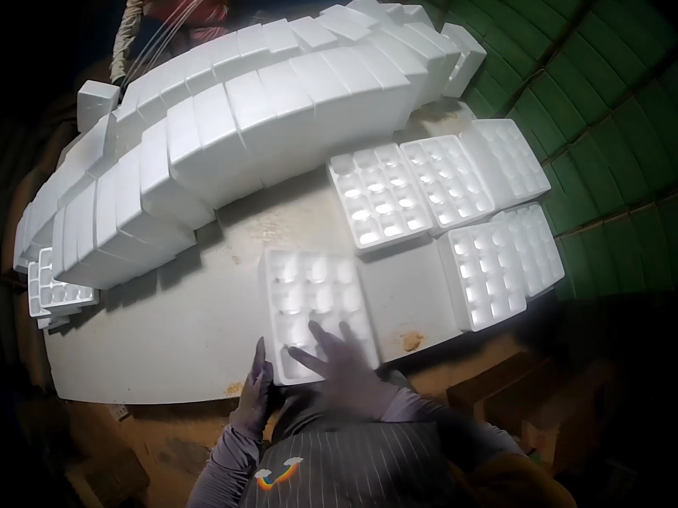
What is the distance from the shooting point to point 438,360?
1346 mm

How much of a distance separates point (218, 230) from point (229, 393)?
400 mm

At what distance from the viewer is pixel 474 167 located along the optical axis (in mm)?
594

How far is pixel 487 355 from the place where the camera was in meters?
1.39

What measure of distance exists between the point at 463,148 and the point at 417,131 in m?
0.16

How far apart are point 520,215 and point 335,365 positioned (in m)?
0.62

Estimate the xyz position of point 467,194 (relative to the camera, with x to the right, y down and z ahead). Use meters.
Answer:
(0.324, -0.153, 0.588)

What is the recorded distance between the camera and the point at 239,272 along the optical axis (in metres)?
0.59

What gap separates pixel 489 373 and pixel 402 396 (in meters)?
1.25

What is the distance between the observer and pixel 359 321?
463 millimetres

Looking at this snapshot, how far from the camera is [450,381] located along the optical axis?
1278 mm

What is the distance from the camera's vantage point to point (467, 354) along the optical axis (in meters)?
1.38

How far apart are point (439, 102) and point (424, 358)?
1.25m

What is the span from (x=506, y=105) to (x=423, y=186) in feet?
1.49

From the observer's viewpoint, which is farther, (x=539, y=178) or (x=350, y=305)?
(x=539, y=178)

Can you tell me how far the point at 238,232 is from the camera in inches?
23.96

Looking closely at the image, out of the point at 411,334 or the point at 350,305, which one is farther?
the point at 411,334

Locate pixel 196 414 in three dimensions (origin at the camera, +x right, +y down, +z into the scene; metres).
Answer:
(-0.770, 0.833, 1.021)

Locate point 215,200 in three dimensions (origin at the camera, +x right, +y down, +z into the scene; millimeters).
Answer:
(-298, -129, 568)

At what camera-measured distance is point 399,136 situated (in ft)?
2.17
